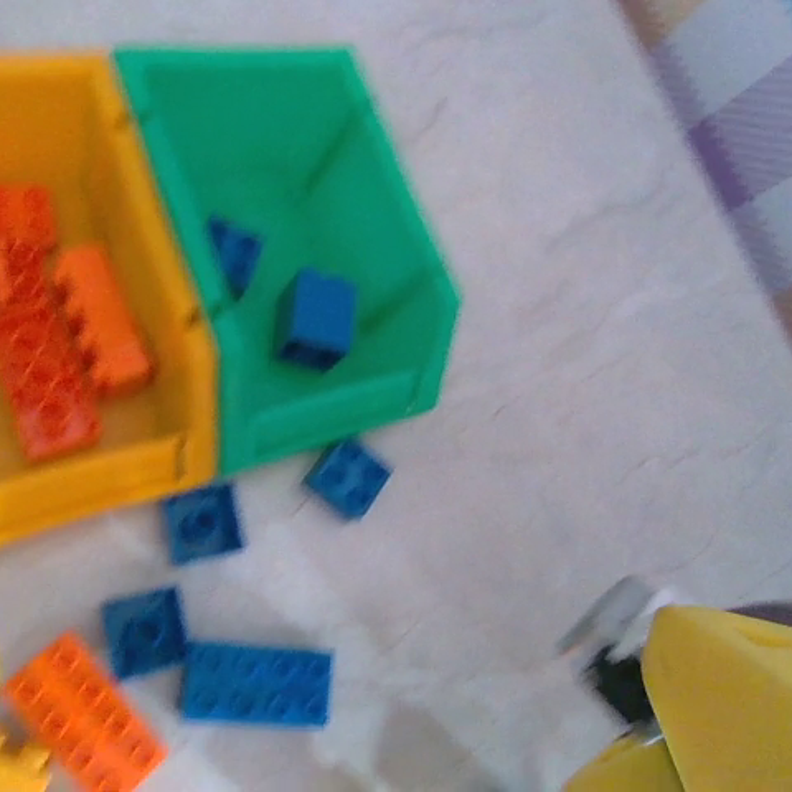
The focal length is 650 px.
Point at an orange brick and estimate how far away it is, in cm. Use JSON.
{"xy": [68, 702], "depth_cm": 24.6}
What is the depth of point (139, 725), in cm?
25.3
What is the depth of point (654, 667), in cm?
9.2
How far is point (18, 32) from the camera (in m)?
0.341
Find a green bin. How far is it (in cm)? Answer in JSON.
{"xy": [266, 141], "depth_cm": 34.9}
